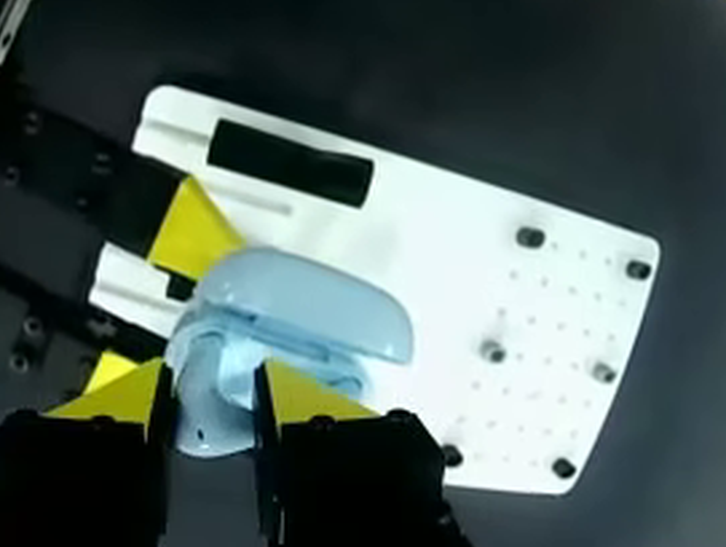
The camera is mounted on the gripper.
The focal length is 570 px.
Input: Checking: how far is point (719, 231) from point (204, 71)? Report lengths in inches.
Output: Around 13.2 inches
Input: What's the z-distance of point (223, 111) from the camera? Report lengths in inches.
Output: Around 9.7 inches
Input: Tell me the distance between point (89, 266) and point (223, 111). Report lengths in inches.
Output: Around 3.9 inches
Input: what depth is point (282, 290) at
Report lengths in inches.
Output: Around 4.4 inches
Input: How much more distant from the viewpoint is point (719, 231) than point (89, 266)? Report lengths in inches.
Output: Around 3.1 inches
